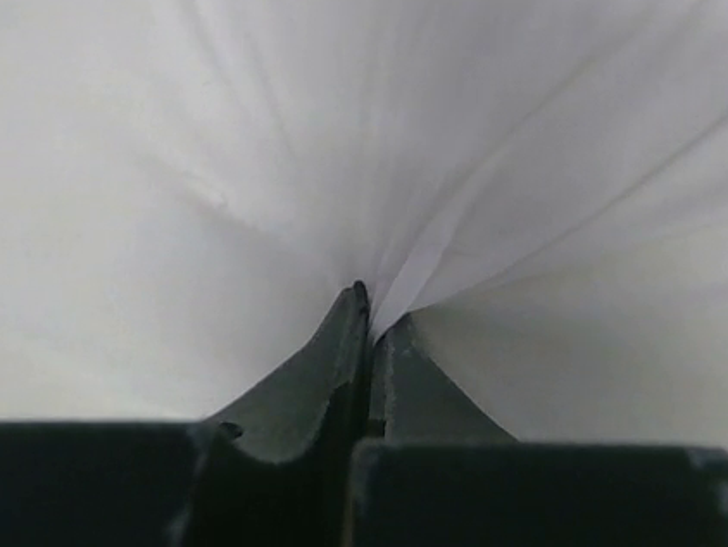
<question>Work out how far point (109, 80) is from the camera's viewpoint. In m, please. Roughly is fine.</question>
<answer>0.20 meters</answer>
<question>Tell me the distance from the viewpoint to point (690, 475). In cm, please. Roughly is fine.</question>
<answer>3 centimeters</answer>
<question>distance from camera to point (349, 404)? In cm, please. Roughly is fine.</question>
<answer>9 centimeters</answer>
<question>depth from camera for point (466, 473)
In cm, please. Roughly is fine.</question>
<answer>3 centimeters</answer>
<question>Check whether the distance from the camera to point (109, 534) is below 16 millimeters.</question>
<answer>no</answer>
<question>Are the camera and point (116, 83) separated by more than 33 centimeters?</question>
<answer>no</answer>
